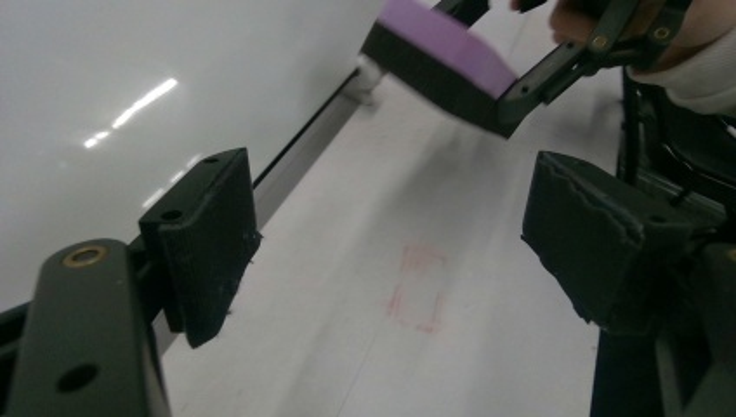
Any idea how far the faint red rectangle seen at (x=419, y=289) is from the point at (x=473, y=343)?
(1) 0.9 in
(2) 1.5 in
2
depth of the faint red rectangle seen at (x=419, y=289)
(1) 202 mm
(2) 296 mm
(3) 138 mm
1
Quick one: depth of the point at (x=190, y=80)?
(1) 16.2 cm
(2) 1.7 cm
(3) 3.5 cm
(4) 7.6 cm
1
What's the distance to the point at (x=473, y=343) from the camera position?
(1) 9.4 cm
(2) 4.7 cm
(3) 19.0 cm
3
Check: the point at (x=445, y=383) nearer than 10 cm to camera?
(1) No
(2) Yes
1
